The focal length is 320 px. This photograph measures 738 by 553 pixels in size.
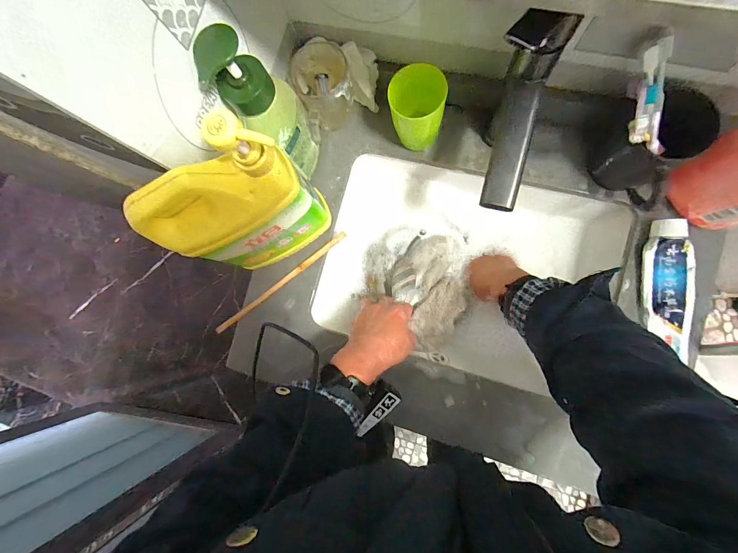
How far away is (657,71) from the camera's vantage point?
1.022 ft

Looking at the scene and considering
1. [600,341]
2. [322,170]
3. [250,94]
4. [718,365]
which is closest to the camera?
[600,341]

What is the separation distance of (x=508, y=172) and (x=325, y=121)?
0.262 meters

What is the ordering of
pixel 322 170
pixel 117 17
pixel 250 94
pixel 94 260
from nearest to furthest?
1. pixel 117 17
2. pixel 250 94
3. pixel 322 170
4. pixel 94 260

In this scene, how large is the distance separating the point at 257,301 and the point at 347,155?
25.6cm

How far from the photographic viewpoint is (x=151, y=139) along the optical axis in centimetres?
28.6

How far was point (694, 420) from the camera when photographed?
0.215 m

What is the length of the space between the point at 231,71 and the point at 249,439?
350 millimetres

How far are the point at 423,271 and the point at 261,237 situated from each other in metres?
0.253

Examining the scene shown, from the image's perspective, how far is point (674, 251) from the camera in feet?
1.274

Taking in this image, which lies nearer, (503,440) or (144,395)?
(503,440)

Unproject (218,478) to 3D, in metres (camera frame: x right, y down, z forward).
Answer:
(-0.128, 0.172, 0.274)

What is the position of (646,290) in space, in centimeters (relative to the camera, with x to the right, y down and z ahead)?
(34.7, 1.7, 40.3)

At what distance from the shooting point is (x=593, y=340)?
294 mm

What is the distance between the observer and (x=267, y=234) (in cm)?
36.5

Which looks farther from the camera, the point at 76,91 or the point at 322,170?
the point at 322,170

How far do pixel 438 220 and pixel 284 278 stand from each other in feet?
0.874

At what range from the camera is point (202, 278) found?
51.70 inches

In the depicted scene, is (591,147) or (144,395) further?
(144,395)

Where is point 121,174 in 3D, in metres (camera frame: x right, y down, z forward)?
(-0.325, -0.134, 0.423)

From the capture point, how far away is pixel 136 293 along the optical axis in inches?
53.34

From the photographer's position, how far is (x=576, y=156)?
1.420 ft

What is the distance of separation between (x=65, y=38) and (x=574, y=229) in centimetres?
59.5
